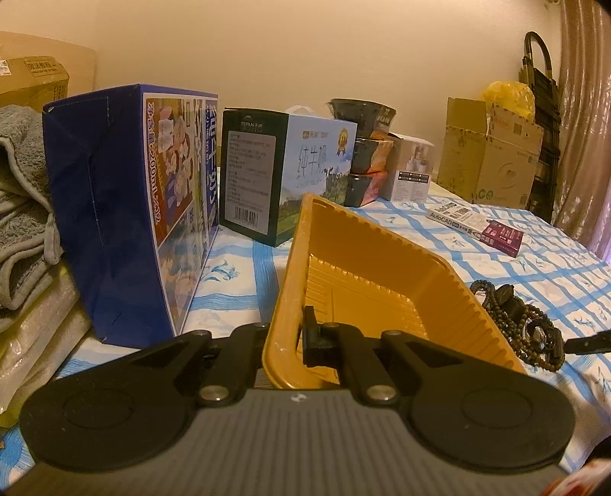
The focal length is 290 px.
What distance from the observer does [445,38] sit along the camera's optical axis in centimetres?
106.3

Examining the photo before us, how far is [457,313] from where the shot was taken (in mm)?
247

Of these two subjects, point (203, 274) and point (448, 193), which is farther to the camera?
point (448, 193)

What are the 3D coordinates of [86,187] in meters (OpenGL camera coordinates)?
(-0.150, 0.038, -0.158)

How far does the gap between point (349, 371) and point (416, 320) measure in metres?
0.260

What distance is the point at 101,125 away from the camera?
0.462ft

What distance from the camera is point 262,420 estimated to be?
0.051 m

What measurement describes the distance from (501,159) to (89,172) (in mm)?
1206

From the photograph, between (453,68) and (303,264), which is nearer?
(303,264)

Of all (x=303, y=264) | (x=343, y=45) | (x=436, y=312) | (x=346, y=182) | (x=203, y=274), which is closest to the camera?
(x=303, y=264)

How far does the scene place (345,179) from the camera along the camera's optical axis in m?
0.603

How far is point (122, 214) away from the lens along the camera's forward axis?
171mm

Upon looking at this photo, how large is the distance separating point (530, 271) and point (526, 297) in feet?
0.489

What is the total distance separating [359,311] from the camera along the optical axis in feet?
0.870

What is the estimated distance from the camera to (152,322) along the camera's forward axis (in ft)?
0.706

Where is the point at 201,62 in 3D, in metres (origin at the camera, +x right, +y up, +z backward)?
(-0.414, 0.776, -1.001)

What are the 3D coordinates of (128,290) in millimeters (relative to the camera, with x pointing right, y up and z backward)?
(-137, -40, -199)

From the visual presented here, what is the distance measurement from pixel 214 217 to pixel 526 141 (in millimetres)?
1210

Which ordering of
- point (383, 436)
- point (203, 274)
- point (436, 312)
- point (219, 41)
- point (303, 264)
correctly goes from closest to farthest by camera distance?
point (383, 436) < point (303, 264) < point (436, 312) < point (203, 274) < point (219, 41)

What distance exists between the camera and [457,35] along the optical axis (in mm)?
1052

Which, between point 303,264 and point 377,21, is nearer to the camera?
point 303,264

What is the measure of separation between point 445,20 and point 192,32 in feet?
4.186

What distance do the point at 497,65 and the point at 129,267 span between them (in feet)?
6.435
